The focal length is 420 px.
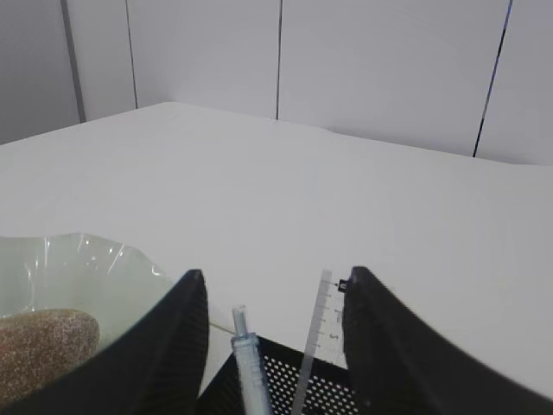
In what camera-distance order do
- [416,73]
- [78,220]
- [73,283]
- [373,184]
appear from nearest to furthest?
[73,283] < [78,220] < [373,184] < [416,73]

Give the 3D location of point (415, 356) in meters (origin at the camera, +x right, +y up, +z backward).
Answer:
(0.024, -0.029, -0.075)

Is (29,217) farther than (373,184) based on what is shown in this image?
No

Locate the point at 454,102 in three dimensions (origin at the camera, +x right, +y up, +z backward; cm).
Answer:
(31.9, 16.0, -77.0)

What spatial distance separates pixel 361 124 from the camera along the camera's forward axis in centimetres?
86.3

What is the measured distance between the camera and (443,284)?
401 millimetres

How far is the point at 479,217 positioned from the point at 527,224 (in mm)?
53

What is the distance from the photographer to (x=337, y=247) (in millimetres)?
454

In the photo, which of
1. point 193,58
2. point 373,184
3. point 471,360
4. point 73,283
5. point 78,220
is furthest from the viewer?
point 193,58

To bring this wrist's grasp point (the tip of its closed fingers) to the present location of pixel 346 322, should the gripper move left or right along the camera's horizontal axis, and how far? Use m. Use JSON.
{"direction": "right", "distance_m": 0.020}

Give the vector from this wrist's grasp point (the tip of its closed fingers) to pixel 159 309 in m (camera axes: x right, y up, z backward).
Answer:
(-0.025, 0.000, 0.028)

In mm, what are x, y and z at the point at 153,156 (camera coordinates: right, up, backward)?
(-203, 56, -693)

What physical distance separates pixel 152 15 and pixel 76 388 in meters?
1.088

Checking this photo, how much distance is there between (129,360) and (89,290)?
29.4cm

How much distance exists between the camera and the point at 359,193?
586 mm

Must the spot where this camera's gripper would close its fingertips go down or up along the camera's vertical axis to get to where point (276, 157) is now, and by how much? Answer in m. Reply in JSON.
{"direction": "up", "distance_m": 0.081}

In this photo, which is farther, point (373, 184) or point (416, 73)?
point (416, 73)

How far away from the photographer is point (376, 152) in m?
0.748

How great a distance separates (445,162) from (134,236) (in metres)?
0.514

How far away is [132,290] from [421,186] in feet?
1.448

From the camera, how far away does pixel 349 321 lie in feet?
0.367

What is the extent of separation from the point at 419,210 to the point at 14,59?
41.58 inches

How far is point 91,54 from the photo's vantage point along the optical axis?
1.171 meters

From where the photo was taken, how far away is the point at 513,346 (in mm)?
329

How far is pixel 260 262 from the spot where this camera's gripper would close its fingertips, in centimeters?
30.7

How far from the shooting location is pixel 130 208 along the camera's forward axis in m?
0.520

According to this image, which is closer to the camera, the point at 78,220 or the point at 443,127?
the point at 78,220
